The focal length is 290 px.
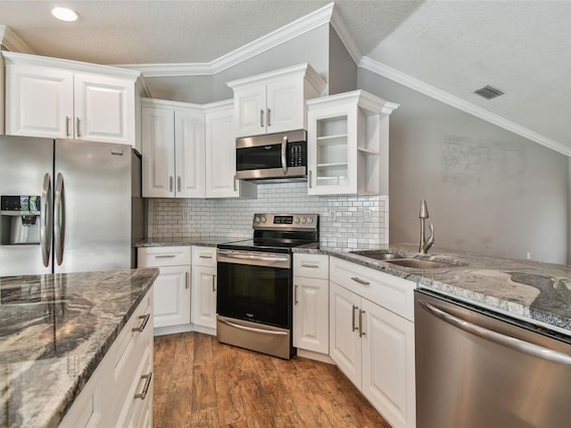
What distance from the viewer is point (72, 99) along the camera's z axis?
2690 millimetres

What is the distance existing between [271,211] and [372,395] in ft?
6.34

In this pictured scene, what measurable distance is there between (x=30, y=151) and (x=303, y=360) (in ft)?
9.01

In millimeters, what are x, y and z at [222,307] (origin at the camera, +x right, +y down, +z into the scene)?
(-564, 855, 2702)

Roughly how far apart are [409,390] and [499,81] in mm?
3769

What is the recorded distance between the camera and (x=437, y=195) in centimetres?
394

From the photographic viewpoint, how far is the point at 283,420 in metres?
1.71

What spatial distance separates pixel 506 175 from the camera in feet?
14.4

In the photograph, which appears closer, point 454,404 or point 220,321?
point 454,404

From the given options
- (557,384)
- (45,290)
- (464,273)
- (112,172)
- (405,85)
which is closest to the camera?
(557,384)

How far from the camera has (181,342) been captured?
282 centimetres

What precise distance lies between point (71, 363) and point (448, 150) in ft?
14.8

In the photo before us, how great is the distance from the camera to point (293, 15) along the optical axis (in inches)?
106

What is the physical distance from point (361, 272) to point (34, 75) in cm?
314

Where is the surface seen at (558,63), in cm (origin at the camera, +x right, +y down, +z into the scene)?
(284, -156, 291)

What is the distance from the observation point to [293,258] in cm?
240

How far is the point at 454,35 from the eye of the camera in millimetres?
2842

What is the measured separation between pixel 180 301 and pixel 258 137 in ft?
5.88

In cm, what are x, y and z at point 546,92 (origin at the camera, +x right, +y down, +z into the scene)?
(325, -151, 349)

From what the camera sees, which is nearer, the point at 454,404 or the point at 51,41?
the point at 454,404

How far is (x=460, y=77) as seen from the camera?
3.49 meters

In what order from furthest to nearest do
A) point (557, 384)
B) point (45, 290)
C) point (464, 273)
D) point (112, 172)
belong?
point (112, 172), point (464, 273), point (45, 290), point (557, 384)

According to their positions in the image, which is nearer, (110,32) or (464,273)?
(464,273)
